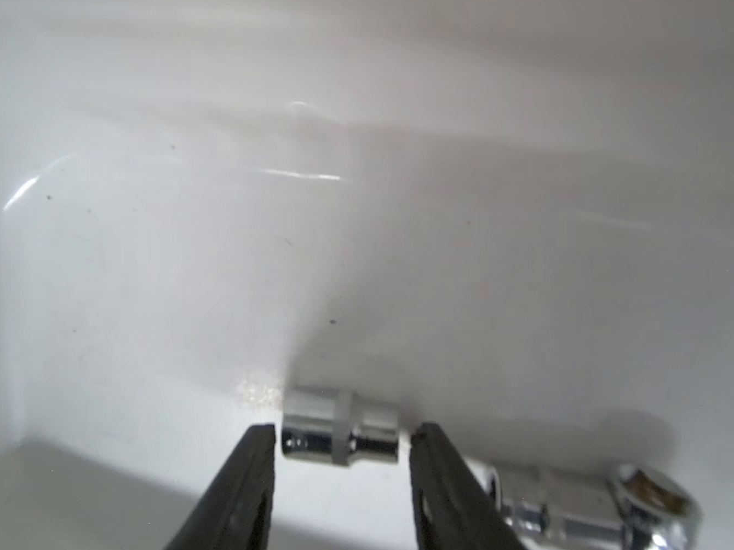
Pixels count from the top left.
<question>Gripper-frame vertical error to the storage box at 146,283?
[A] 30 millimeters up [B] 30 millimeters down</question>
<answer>[A] 30 millimeters up</answer>
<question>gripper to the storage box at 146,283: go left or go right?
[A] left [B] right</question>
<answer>[A] left</answer>
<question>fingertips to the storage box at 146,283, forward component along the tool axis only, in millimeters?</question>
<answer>27 millimeters</answer>
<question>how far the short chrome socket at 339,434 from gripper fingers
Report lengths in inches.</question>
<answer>0.3 inches</answer>
